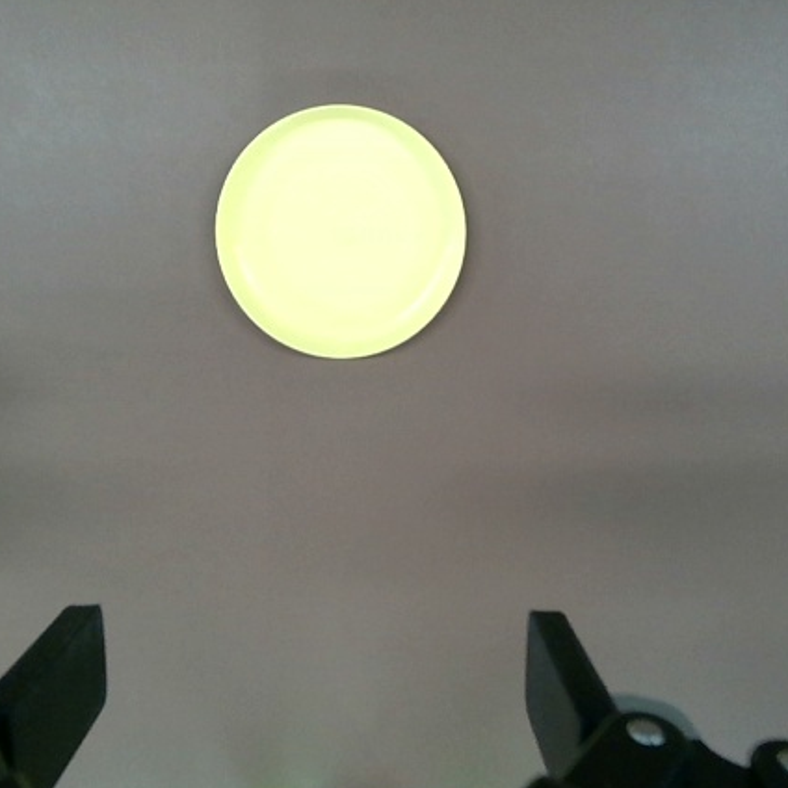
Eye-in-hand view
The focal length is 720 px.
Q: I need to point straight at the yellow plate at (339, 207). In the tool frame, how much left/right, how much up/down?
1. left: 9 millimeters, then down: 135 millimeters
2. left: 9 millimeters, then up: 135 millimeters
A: 2
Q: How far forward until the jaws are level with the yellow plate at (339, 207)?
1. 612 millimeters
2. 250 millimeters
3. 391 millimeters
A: 3
